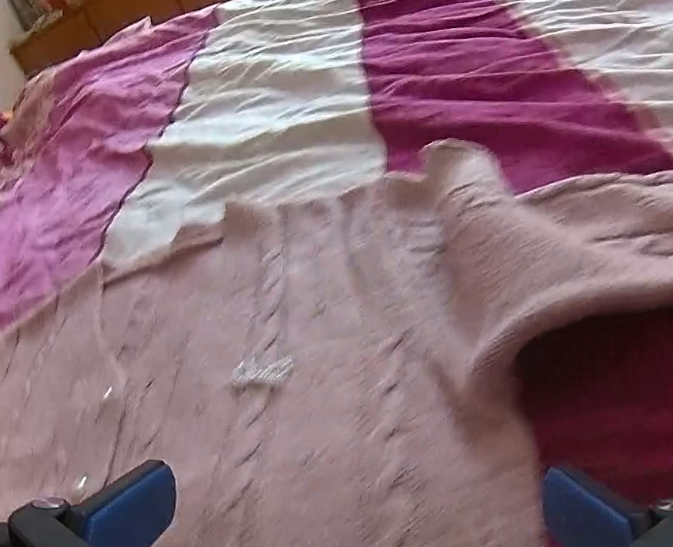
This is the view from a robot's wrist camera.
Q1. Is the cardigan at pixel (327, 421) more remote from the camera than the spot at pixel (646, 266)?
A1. yes

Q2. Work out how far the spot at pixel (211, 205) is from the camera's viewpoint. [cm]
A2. 48.4 centimeters

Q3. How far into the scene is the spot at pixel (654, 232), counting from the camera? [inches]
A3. 9.8 inches

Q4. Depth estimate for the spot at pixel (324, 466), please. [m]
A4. 0.214 meters

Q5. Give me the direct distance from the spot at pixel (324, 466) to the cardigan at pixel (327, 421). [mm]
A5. 24 millimeters

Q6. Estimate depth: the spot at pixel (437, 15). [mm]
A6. 678 millimeters

